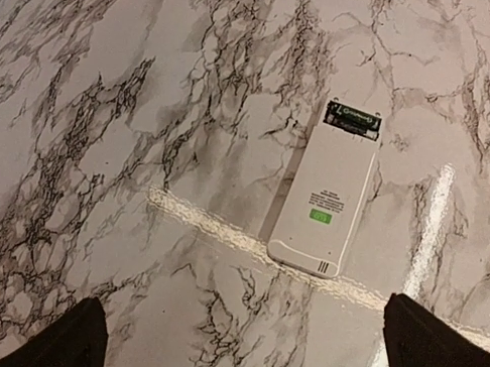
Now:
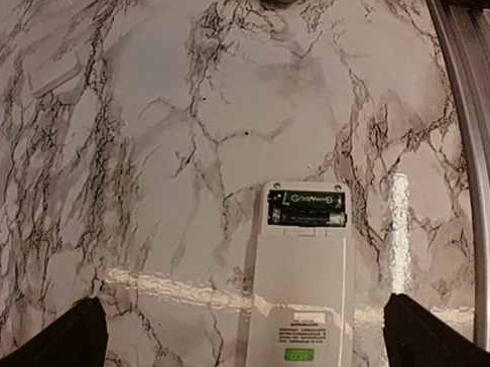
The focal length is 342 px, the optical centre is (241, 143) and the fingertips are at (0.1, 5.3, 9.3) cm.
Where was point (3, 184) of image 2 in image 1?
[201, 35]
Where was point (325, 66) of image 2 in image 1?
[461, 32]
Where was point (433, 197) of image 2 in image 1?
out of view
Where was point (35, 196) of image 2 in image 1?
[237, 50]
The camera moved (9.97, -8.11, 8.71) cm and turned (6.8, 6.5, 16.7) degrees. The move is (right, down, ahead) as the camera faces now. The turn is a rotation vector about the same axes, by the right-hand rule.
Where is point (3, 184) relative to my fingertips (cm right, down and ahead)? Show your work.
Same point in image 1: (201, 35)
Lens distortion: too large to triangulate
Depth ≈ 23.6 cm
Right of the camera ≈ -19.8 cm
Down from the camera ≈ 3.4 cm
Offset = (right, down, depth) − fingertips = (-19.8, 3.4, 23.6) − (0.1, 5.3, 9.3) = (-19.9, -1.9, 14.3) cm
If I closed now, would that point be between the fingertips? no
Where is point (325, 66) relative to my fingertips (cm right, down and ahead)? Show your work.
Same point in image 1: (461, 32)
Lens distortion: too large to triangulate
Depth ≈ 26.0 cm
Right of the camera ≈ 6.6 cm
Down from the camera ≈ -6.1 cm
Offset = (right, down, depth) − fingertips = (6.6, -6.1, 26.0) − (0.1, 5.3, 9.3) = (6.5, -11.4, 16.7) cm
If I closed now, would that point be between the fingertips? no
